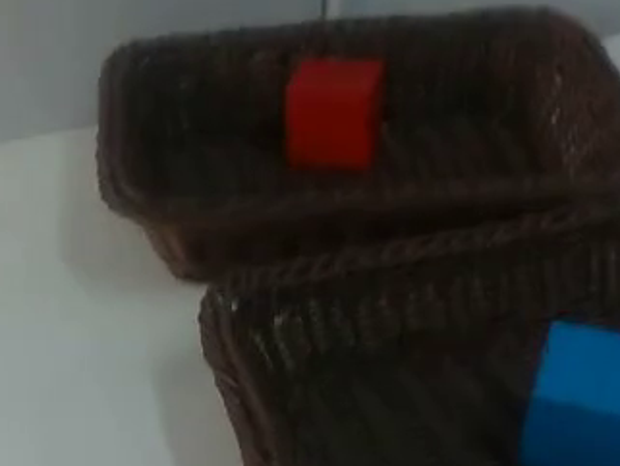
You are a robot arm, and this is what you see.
Query: Order the red cube seen at column 333, row 99 and the blue cube seen at column 595, row 403 by distance to the camera: which is closest?
Result: the blue cube
Query: To grasp the red cube seen at column 333, row 99, what opening width is needed?
Result: 53 mm
